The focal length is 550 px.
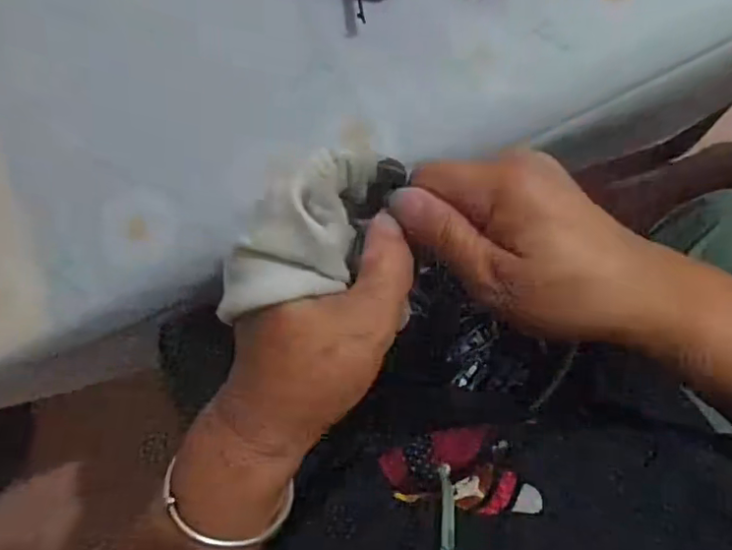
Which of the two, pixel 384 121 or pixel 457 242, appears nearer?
pixel 457 242

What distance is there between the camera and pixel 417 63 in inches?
12.76

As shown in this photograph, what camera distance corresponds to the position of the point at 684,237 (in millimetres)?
423

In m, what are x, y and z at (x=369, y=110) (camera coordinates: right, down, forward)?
(0.004, -0.092, 0.320)

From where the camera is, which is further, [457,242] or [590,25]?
[590,25]

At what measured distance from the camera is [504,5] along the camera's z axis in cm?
32.2

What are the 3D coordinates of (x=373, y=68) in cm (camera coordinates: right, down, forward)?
(0.6, -11.9, 32.8)

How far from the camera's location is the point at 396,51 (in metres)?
0.33

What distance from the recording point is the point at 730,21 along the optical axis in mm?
312

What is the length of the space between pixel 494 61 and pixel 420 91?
0.148 ft

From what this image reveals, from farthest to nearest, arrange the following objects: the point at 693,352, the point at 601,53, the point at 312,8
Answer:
1. the point at 312,8
2. the point at 601,53
3. the point at 693,352

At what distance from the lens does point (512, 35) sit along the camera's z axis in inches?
12.51

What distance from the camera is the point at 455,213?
0.720ft

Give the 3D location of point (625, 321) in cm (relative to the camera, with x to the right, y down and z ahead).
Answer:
(10.1, 1.8, 20.4)

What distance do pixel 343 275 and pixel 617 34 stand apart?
0.742 feet

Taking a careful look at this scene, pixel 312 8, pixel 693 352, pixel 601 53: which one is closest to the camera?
pixel 693 352

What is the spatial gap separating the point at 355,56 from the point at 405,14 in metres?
0.04

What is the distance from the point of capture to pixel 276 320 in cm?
21.0

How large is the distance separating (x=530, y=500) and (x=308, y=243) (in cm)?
13.6

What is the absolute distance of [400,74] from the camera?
0.33 m

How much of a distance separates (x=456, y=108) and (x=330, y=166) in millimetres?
119

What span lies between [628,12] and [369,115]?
0.16m

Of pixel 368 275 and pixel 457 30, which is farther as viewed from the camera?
pixel 457 30
